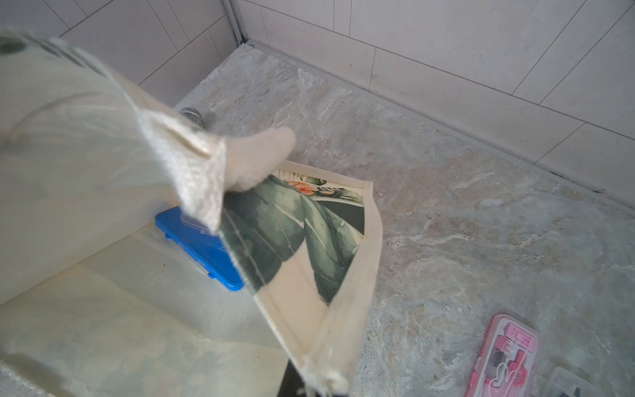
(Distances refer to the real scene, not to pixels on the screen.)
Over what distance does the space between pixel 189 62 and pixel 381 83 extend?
495 millimetres

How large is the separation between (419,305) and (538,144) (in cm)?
32.0

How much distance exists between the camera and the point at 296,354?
0.069 meters

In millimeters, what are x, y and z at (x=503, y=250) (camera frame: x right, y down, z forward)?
(292, 59, 332)

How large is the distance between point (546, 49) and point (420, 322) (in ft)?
1.206

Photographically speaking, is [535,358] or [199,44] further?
[199,44]

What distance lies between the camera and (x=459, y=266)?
0.331 meters

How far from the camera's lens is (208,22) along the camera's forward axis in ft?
1.894

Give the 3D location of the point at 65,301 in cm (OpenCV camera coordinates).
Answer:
(-26.9, 9.5, 24.5)

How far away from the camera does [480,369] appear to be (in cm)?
28.0

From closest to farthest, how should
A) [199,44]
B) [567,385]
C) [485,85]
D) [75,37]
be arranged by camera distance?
[567,385], [485,85], [75,37], [199,44]

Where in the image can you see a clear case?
(563, 384)

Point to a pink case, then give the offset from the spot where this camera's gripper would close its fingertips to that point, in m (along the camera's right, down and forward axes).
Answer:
(505, 354), offset (0.246, 0.119, 0.182)

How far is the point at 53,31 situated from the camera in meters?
0.394

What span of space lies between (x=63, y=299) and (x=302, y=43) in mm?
590

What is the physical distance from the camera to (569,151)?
345 millimetres

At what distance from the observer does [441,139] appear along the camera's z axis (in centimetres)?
41.6

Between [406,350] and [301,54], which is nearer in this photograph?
[406,350]

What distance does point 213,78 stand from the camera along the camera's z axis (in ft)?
1.875
